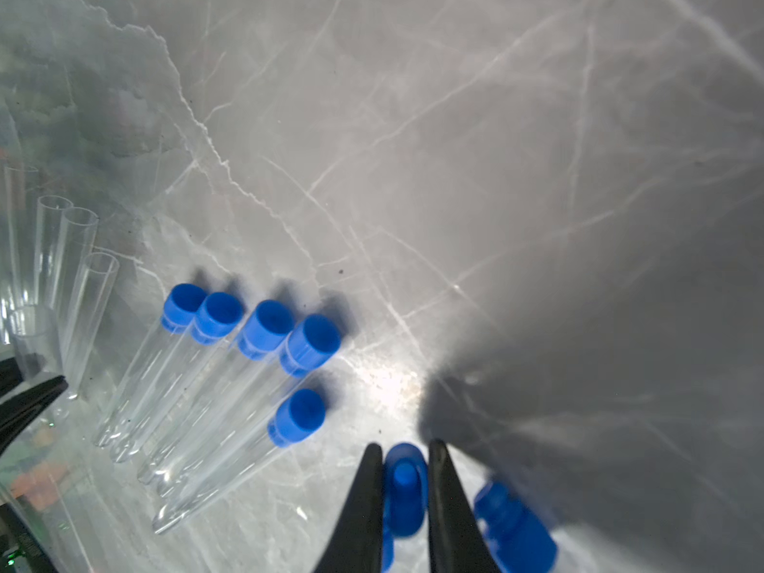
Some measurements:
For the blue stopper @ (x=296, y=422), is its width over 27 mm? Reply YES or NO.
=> NO
